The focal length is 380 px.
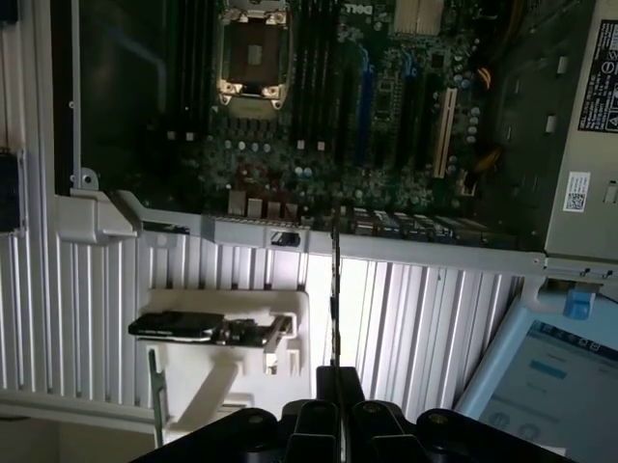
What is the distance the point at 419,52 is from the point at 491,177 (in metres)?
0.142

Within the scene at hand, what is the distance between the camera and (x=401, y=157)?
392 mm

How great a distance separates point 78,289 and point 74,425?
58.47 inches

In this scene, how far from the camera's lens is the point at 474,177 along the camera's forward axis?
1.093ft

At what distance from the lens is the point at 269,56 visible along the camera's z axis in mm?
386

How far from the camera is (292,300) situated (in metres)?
0.443

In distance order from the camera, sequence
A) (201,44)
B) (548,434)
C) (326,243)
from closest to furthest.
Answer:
(326,243) < (201,44) < (548,434)

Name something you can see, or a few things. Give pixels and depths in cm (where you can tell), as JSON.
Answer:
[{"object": "ram", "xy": [335, 290]}, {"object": "grey case wall", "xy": [416, 247], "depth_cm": 25.4}, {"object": "pale-blue screen", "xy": [554, 381], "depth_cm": 41.0}, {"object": "white ribbed worktop", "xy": [424, 319], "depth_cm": 43.7}, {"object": "white plastic holder", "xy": [228, 363], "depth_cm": 45.7}]

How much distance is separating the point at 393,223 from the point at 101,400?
447 mm

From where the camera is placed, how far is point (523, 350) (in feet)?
1.331

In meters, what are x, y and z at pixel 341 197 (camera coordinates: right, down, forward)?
(0.035, -0.041, 0.406)

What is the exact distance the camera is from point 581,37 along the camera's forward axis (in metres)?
0.237

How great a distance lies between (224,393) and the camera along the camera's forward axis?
1.312 feet

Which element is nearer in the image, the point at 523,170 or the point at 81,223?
the point at 81,223

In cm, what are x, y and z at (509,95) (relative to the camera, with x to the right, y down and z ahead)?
(17.8, -12.4, 33.3)

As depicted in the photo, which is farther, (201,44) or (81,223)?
(201,44)

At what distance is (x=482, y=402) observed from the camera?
42.0 centimetres

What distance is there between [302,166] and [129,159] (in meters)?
0.167
